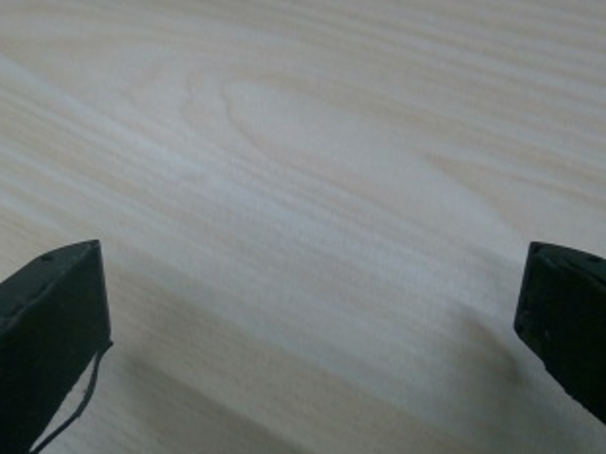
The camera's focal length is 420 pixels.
Between point column 556, row 14 and point column 579, row 215, what's the distance (millimetres)? Format: JSON
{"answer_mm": 85}
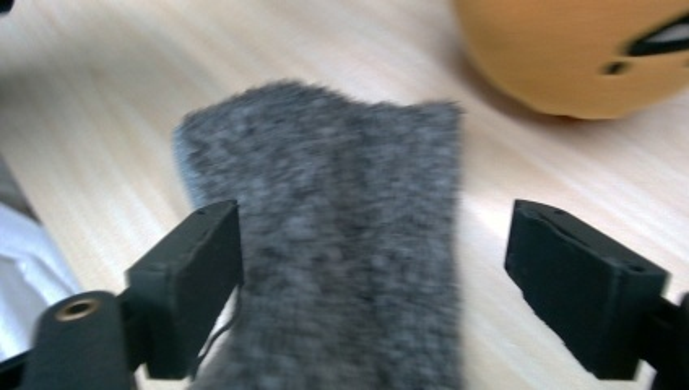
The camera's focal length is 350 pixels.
Between point column 446, row 246 and point column 135, row 197, what's the distance (millimetres)? Format: JSON
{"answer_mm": 152}
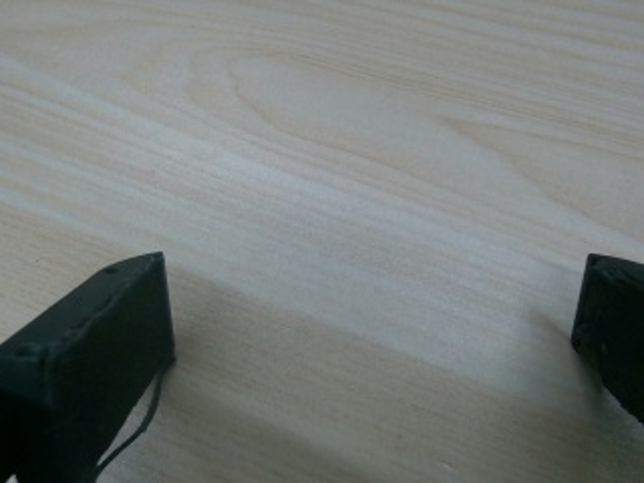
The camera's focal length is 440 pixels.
Between point column 318, row 139 and point column 381, row 87, what's the distance (millimetres)? Format: JSON
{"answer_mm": 28}
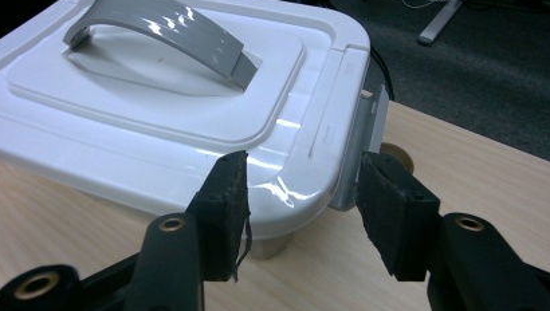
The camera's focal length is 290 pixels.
Between point column 475, row 211 and point column 387, row 42, what's the distance (millimetres)? Format: JSON
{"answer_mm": 1394}
